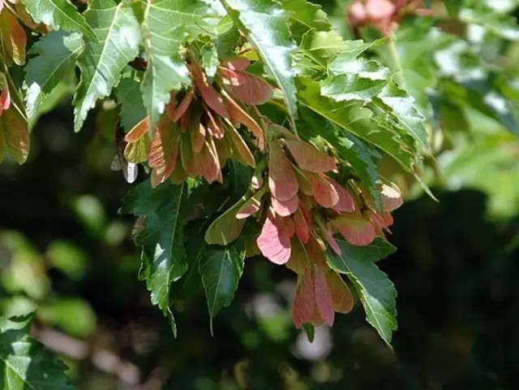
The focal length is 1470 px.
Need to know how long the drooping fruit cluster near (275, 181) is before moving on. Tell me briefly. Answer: 3.7in.
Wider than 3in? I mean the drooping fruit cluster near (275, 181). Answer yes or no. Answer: no
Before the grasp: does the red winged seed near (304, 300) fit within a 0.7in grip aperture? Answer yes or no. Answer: yes
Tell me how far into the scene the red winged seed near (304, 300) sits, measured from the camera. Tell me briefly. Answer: Close to 20.8in.
